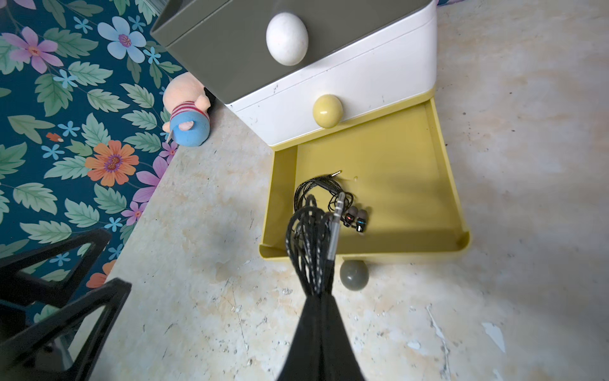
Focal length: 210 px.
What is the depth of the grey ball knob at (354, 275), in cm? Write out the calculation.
Real size ≈ 2.7 cm
Opposite edges: (340, 275), (369, 275)
Size in the image = 369 − 340 = 29 px
Depth = focal length × real size ÷ size in the image = 210 × 2.7 ÷ 29 = 19.6 cm
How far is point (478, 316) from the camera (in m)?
0.180
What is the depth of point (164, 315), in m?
0.343
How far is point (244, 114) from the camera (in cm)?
22.1
